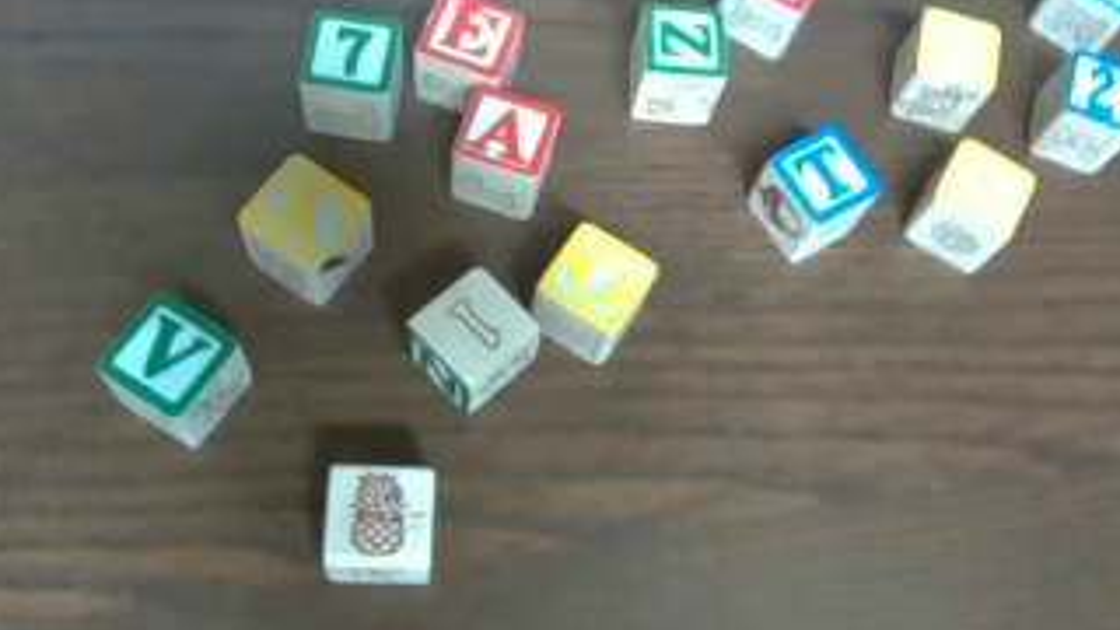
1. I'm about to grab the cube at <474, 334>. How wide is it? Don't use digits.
Three centimetres
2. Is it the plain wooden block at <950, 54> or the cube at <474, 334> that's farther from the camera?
The plain wooden block
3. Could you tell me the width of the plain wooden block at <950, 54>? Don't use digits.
Four centimetres
